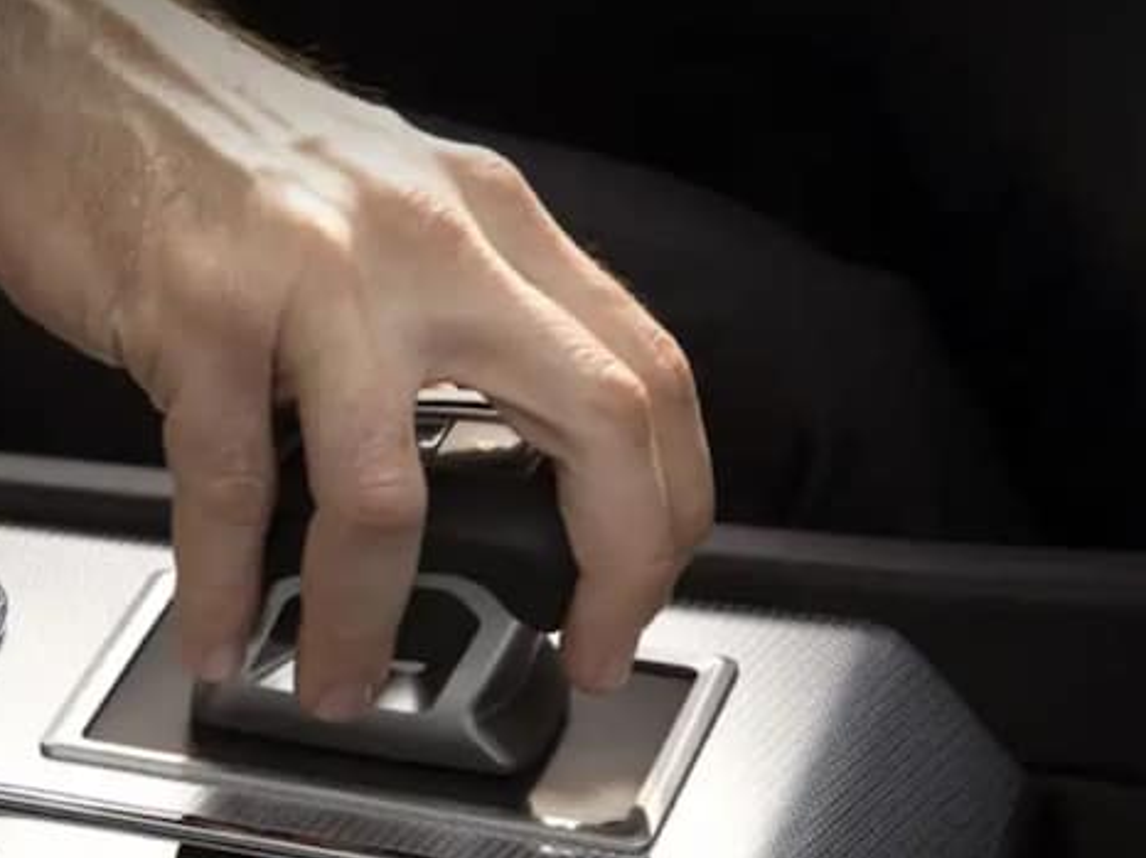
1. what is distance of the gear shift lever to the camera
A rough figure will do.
95 cm
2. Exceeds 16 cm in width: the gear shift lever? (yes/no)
no
